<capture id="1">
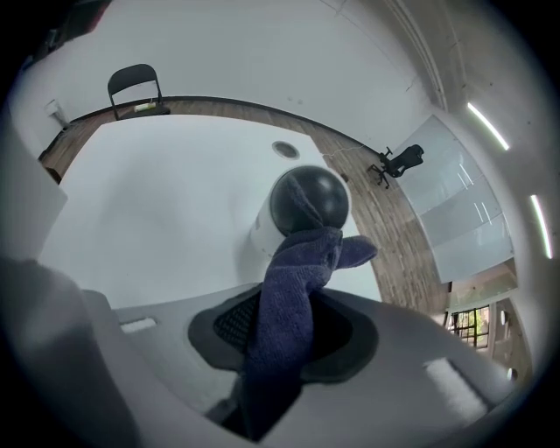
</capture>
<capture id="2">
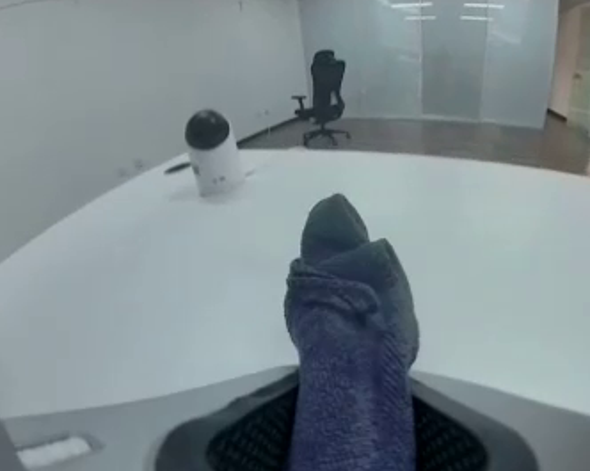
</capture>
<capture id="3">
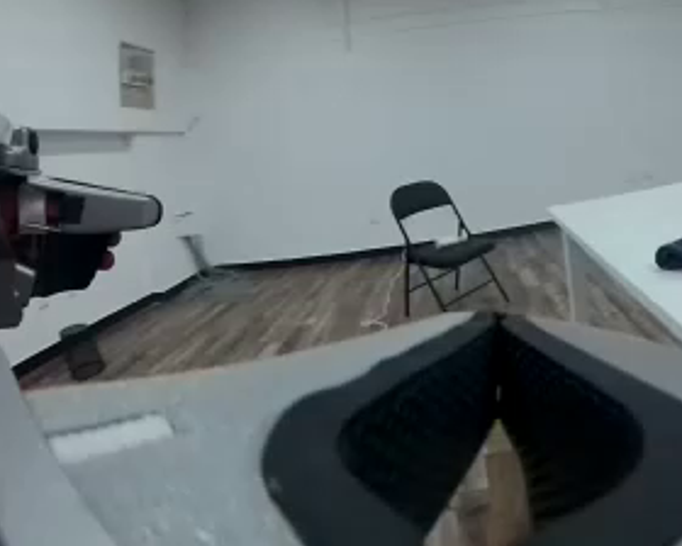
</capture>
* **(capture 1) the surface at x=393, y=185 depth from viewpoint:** 2.72 meters
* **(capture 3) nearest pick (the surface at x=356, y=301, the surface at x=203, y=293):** the surface at x=356, y=301
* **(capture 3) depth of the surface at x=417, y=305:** 2.33 meters
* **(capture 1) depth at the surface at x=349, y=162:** 2.15 meters
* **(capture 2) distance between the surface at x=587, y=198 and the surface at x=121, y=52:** 3.27 meters
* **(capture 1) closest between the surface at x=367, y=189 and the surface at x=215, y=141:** the surface at x=215, y=141
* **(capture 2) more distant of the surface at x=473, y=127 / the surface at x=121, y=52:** the surface at x=473, y=127
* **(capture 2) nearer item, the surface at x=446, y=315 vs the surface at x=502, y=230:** the surface at x=446, y=315
